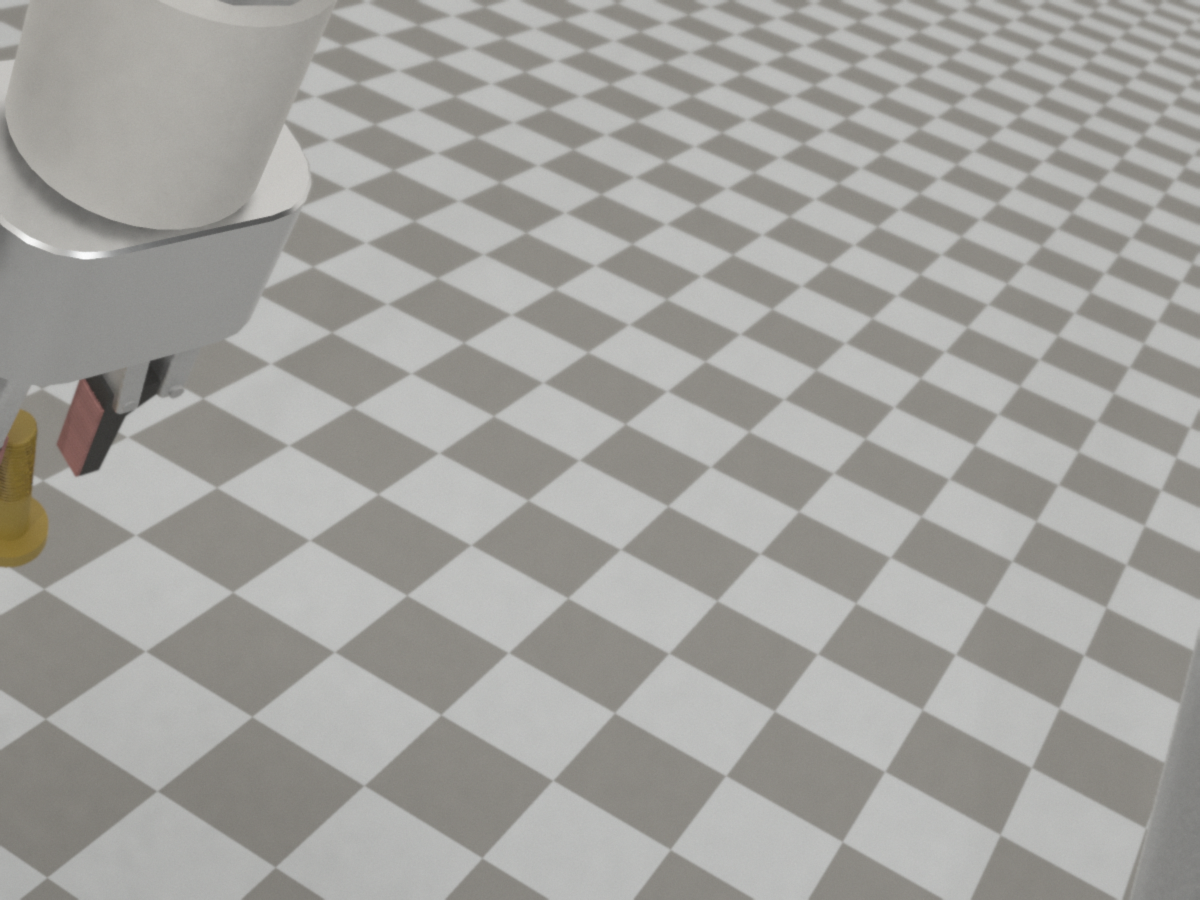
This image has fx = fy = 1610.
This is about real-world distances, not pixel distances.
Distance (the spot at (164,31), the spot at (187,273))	0.075 m
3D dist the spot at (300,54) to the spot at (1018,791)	0.450 m
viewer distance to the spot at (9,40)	1.023 m
